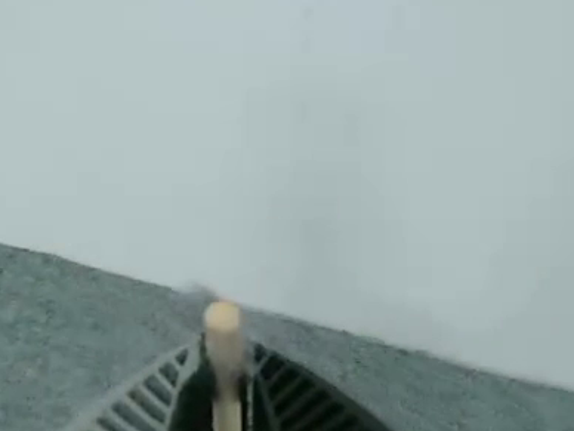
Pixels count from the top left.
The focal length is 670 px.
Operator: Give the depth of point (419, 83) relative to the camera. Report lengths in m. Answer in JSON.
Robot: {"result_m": 0.411}
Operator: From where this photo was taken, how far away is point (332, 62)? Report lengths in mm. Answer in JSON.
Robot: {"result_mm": 405}
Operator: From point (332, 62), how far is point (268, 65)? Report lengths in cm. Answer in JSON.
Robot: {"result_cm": 3.8}
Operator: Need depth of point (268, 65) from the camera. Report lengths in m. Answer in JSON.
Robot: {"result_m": 0.408}
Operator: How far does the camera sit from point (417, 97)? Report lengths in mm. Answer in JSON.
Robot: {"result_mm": 416}
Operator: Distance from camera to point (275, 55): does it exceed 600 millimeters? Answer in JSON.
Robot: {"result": false}
